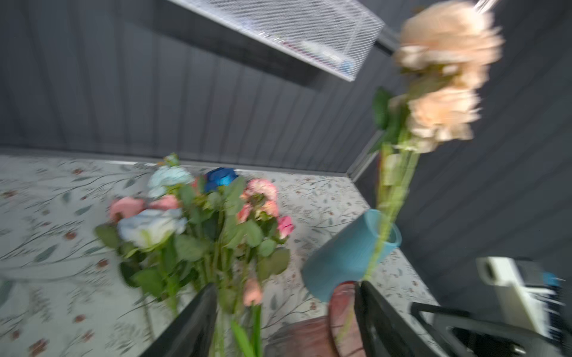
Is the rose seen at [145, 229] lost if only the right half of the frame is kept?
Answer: yes
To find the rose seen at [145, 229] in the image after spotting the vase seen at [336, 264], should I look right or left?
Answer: left
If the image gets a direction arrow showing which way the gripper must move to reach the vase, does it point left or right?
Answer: right
